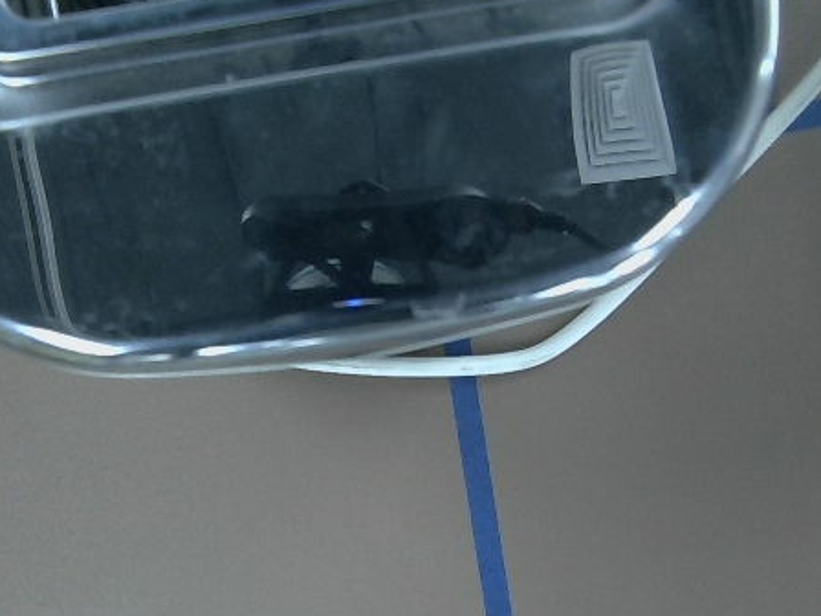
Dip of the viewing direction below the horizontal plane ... 86 degrees
